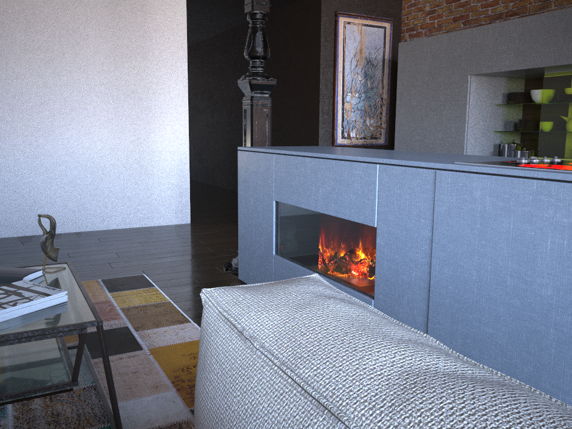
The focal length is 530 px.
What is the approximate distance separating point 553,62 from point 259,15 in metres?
2.16

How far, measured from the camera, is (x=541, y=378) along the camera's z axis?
148 cm

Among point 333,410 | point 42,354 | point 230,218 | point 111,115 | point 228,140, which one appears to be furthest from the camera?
point 228,140

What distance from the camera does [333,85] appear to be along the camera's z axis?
5947 mm

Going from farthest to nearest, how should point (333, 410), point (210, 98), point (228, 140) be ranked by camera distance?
point (210, 98) > point (228, 140) > point (333, 410)

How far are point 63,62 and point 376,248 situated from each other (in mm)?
3712

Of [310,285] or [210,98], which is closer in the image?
[310,285]

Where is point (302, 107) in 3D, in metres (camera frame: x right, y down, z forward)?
(0.20, -1.25, 6.24)

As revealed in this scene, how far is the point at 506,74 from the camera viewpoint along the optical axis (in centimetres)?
452

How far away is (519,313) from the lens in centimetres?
153

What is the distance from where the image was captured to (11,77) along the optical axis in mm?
4460

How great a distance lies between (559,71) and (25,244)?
14.7 feet

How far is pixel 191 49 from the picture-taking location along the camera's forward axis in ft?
31.3

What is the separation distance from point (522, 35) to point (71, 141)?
12.6 ft

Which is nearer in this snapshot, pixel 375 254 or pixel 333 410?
pixel 333 410

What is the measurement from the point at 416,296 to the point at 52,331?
3.94 feet

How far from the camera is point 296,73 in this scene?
6317 mm

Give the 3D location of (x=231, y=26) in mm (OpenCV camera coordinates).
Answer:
(-793, -2728, 7721)

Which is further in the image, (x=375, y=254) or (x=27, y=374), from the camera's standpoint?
(x=375, y=254)

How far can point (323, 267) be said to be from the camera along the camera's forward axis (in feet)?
8.18

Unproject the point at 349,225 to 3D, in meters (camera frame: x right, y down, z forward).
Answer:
(0.27, 0.05, 2.28)

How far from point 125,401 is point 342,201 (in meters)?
1.15

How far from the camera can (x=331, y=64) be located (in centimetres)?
591
